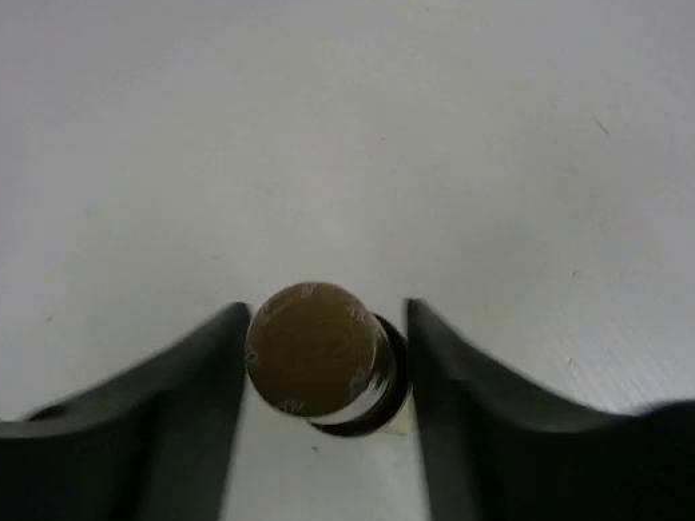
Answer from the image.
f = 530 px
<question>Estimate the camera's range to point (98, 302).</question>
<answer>28.3 centimeters</answer>
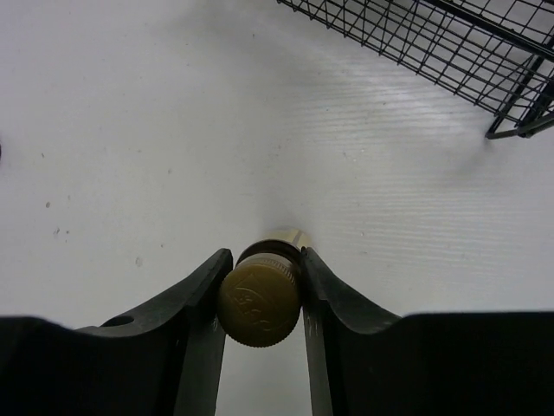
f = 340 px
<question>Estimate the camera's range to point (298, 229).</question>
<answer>26.6 centimeters</answer>
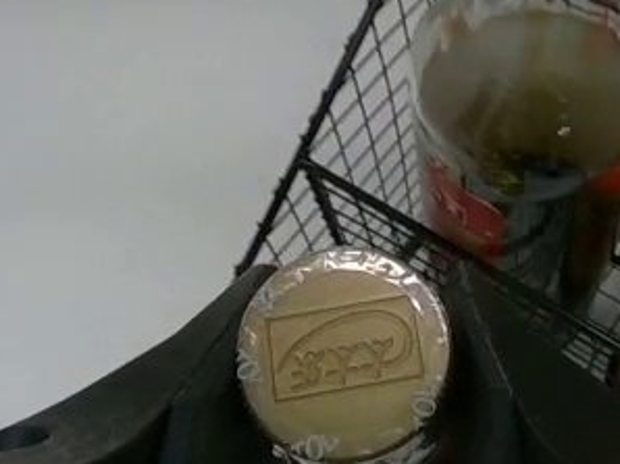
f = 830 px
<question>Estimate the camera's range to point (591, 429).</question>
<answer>7.5 centimeters</answer>
